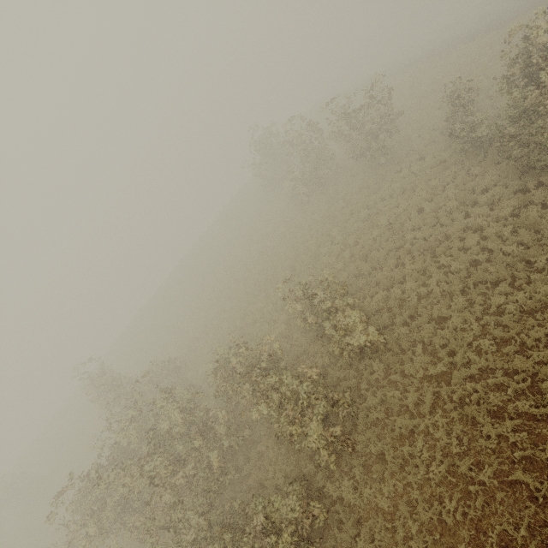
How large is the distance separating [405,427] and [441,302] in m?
5.07

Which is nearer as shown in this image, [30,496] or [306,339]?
[306,339]

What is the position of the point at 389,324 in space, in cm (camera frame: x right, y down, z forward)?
(538, 238, 1280)

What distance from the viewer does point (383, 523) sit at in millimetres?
8656

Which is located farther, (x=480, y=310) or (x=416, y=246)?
(x=416, y=246)

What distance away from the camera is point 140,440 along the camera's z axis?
1423 cm

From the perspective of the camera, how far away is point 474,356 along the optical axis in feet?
31.7

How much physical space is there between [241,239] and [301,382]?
68.5ft

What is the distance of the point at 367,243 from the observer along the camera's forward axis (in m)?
16.4

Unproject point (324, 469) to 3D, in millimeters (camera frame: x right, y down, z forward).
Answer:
(2008, 7710, 10797)

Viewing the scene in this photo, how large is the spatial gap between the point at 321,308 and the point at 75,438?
3022 cm

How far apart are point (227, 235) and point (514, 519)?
2968 centimetres

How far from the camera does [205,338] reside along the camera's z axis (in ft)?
74.7

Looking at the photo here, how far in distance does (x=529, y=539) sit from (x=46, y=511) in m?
32.5

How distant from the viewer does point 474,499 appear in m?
7.90

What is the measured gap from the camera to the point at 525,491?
7.14 meters

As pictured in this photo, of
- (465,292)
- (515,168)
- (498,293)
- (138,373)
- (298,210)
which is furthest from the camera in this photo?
(138,373)

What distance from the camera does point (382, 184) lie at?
1903 centimetres

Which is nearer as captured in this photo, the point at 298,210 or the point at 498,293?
the point at 498,293

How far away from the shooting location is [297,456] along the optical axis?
12.0 m

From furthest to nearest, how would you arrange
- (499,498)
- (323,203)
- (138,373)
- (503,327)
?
(138,373) > (323,203) > (503,327) > (499,498)
